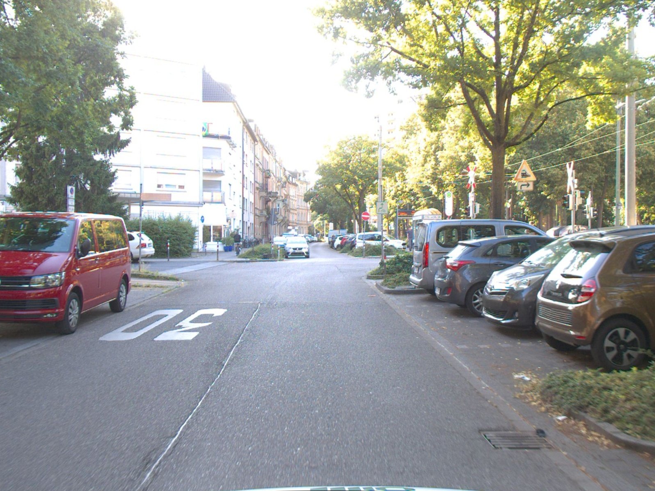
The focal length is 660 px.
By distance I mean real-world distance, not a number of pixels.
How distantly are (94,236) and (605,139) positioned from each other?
4551cm

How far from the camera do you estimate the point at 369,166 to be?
219 ft

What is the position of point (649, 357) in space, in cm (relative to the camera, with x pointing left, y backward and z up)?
(-398, -818, -132)

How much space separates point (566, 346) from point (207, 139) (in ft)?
185

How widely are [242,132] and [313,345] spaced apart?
71929mm

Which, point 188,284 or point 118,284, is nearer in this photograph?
point 118,284

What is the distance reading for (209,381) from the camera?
23.4 feet

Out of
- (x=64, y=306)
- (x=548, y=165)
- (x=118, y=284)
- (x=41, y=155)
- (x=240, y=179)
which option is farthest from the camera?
(x=240, y=179)

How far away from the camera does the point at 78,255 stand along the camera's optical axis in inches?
438

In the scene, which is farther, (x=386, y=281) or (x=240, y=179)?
(x=240, y=179)

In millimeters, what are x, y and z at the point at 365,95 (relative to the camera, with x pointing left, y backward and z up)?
(-1108, -19396, 4202)

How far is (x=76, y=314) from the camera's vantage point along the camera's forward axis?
10.9 metres

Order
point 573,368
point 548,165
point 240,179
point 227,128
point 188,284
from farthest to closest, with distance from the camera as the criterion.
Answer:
point 240,179, point 227,128, point 548,165, point 188,284, point 573,368

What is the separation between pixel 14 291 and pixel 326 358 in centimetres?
506

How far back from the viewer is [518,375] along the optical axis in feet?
24.6

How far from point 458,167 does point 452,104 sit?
42532mm

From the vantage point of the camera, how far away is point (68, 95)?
20735 mm

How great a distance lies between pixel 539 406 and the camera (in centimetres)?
623

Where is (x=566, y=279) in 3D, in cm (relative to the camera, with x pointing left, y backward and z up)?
(-295, -813, -40)

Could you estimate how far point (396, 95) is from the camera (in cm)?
1922

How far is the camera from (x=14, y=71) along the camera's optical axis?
45.1ft

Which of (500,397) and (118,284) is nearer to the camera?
(500,397)

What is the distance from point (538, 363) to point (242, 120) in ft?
237
